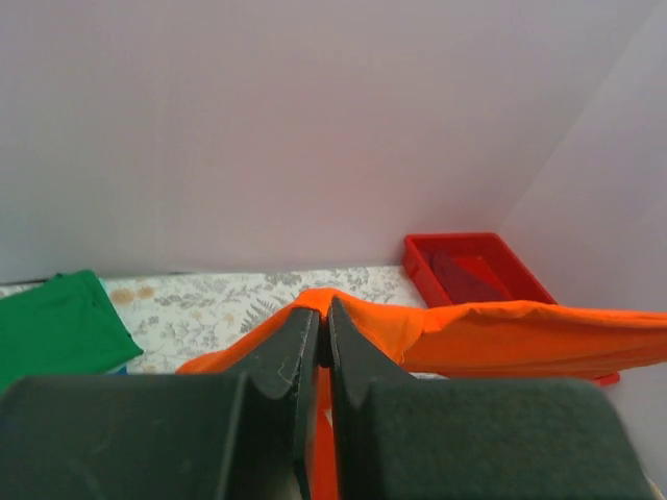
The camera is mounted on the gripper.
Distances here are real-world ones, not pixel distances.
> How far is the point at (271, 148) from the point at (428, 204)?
roughly 39.7 cm
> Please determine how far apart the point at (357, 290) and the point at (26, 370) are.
roughly 59.2 cm
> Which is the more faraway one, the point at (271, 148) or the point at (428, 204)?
the point at (428, 204)
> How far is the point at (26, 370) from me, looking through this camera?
roughly 53.3 cm
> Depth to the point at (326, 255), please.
roughly 91.1 cm
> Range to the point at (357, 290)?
roughly 89.1 cm
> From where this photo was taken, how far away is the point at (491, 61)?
roughly 69.9 cm
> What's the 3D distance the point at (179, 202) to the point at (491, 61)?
roughly 58.8 cm
